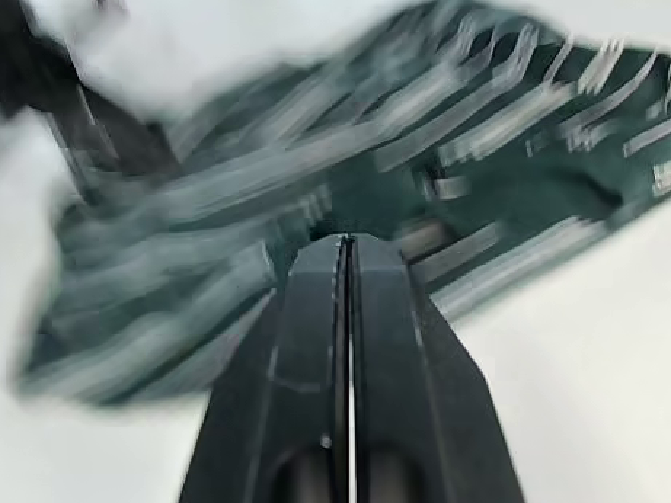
Prompt: What's the z-distance of pixel <437, 103> from the camera? Use mm. Digits only.
Response: 257

Prompt: What's the z-distance of pixel <303, 175> from the camera? Use mm. Digits only.
Response: 243

Prompt: What's the z-distance of pixel <322, 278> from the camera? Use mm. Digits only.
Response: 76

Prompt: What's the z-distance of pixel <277, 259> from the camera? Use mm. Digits only.
Response: 208

Prompt: What's the z-distance of pixel <350, 173> from the camera? Use mm. Digits only.
Response: 236

Prompt: What's the z-distance of pixel <418, 307> from the camera? Use mm. Digits only.
Response: 69

